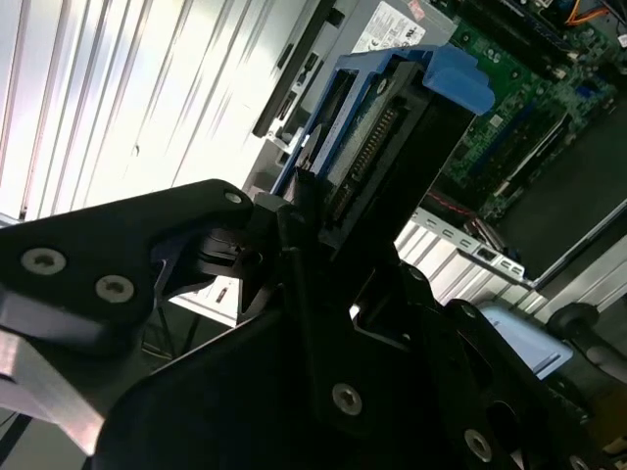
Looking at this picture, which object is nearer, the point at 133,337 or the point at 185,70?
the point at 133,337

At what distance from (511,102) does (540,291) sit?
0.743 ft

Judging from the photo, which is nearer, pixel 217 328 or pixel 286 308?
pixel 286 308

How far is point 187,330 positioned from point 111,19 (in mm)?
1524

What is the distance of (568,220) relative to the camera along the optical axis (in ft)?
1.38

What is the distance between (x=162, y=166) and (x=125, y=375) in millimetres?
514

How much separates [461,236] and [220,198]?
0.32 meters

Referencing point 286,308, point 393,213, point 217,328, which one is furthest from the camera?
point 217,328

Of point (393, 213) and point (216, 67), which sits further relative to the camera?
point (216, 67)

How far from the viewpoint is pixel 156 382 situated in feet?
0.20

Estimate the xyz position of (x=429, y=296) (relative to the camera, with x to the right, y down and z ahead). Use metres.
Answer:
(0.035, 0.019, 0.116)

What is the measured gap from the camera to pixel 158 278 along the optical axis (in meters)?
0.09

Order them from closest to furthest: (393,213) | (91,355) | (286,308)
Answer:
(91,355) → (286,308) → (393,213)

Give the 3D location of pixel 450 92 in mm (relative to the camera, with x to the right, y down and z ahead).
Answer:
(35, -36, 99)

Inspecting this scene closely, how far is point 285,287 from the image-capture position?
90 millimetres

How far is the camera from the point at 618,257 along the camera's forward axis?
0.60 m

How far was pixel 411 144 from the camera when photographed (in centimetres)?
10.7

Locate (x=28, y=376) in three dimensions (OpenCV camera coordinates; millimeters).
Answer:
(-48, 24, 65)

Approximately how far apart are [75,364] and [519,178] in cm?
55.4

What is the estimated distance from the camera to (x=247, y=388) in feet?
0.22

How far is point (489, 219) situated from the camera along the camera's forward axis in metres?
0.55

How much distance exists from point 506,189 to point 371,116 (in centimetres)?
46.3

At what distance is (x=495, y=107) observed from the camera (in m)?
0.47
